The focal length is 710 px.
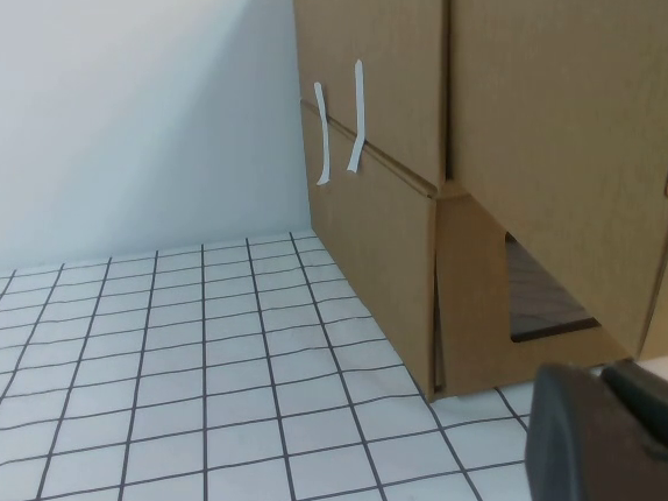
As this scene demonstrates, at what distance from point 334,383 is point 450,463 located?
122mm

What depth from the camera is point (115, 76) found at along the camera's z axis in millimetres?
754

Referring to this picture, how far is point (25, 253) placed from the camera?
2.705 ft

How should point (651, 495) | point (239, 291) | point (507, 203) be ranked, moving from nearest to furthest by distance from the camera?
point (651, 495) < point (507, 203) < point (239, 291)

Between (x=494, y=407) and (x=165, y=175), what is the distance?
48.7cm

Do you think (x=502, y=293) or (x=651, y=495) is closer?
(x=651, y=495)

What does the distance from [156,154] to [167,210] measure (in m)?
0.066

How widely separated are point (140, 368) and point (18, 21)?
15.62 inches

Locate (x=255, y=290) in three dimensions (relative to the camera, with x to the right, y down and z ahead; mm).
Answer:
(-77, 40, 692)

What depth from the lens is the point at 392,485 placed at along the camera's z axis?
0.406 m

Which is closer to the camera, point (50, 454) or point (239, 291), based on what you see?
point (50, 454)

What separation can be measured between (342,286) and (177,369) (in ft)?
0.603

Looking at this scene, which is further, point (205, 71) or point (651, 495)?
point (205, 71)

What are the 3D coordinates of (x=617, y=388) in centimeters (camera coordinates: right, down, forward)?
(4.2, 2.1, 10.6)

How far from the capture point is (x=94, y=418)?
51.2 centimetres

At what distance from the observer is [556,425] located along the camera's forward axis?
101mm

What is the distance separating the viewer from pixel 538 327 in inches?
18.55

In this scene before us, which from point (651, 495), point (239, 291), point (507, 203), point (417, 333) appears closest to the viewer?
point (651, 495)

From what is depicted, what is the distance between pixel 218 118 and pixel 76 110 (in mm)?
150

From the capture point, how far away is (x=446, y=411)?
1.527 feet

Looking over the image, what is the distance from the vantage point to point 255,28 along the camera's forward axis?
29.44 inches

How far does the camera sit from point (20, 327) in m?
0.680

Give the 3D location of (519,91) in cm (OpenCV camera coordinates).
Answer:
(8.3, -7.1, 32.1)
